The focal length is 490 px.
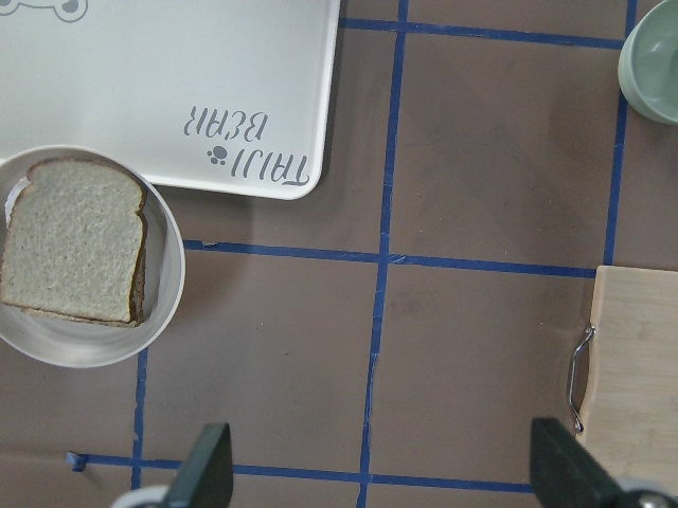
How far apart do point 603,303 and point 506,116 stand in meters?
0.220

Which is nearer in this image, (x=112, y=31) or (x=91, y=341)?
(x=91, y=341)

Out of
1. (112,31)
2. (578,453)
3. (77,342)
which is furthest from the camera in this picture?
(112,31)

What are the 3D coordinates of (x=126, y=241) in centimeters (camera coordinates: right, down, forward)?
(-18.7, -0.8, 41.8)

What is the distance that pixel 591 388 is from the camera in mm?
515

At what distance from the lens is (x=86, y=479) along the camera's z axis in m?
0.526

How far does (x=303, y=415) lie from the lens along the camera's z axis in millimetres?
527

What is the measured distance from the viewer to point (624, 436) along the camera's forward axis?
0.516 m

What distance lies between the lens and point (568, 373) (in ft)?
1.727

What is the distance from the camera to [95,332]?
466mm

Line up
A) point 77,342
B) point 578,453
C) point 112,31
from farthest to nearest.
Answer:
point 112,31, point 77,342, point 578,453

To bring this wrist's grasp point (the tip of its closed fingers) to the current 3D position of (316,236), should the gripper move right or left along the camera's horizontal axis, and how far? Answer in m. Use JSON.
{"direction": "left", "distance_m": 0.041}

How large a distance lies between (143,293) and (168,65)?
236 mm

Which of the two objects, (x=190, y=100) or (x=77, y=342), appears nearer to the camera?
(x=77, y=342)

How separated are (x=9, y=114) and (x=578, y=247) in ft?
2.002

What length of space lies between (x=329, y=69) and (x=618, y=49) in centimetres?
30.1

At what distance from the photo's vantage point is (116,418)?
52.2 centimetres

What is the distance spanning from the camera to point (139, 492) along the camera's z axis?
0.528 meters

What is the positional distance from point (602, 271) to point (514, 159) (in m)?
0.150

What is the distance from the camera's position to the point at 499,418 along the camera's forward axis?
52.9 cm

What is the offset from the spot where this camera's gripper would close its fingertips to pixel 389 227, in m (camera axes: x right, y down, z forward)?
(0.036, -0.085, 0.357)

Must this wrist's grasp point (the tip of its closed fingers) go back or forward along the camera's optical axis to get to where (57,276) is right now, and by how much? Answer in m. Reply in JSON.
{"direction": "forward", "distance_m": 0.258}

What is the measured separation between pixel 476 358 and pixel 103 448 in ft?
1.351

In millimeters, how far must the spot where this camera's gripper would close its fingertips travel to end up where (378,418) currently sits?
389

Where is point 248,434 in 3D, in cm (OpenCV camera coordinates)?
(-10.4, 19.8, 52.7)

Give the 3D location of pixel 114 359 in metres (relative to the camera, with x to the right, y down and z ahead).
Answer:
(-0.211, 0.100, 0.448)
